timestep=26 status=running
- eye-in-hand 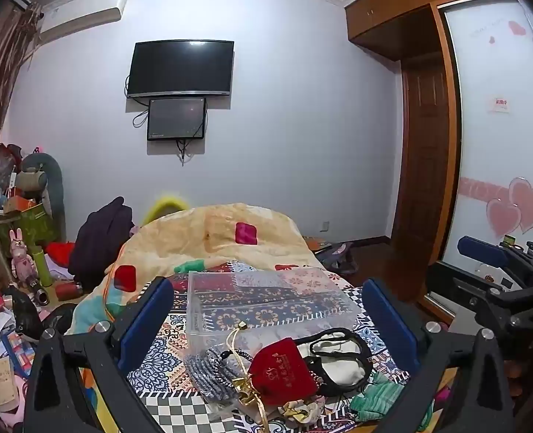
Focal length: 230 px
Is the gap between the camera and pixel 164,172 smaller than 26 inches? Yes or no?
no
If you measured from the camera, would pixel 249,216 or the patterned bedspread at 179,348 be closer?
the patterned bedspread at 179,348
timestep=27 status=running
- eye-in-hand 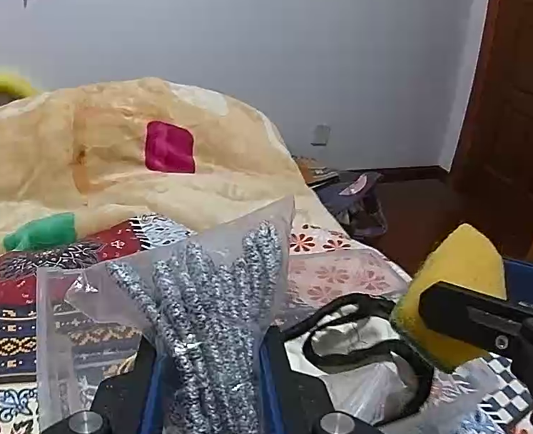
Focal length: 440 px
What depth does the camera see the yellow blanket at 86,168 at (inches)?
about 24.2 inches
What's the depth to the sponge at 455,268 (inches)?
about 6.2 inches
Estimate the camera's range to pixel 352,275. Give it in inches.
about 20.7 inches
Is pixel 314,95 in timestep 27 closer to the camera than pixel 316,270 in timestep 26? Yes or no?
no
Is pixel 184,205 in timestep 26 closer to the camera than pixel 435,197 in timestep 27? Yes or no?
yes
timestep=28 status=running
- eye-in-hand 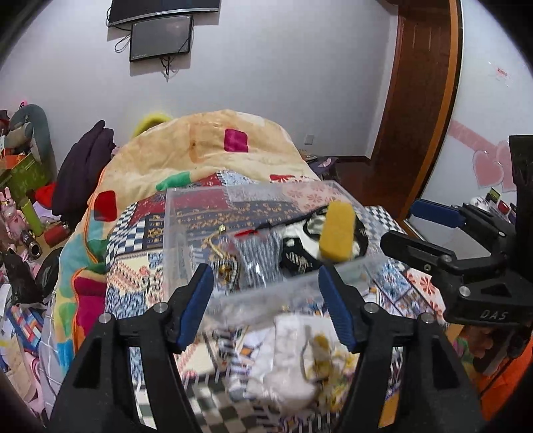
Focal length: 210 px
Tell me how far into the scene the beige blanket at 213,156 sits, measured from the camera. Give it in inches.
about 23.1 inches
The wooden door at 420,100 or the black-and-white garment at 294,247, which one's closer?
the black-and-white garment
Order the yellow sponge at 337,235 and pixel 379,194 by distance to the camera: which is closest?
the yellow sponge at 337,235
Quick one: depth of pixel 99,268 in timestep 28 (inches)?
about 11.8 inches
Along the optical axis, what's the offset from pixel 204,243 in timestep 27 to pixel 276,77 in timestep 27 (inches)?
about 60.2 inches
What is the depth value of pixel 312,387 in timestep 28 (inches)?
about 4.5 inches
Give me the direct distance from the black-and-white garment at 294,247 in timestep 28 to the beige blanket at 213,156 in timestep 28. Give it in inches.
about 18.1 inches
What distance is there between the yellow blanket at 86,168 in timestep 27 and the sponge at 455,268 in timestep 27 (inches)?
about 22.8 inches
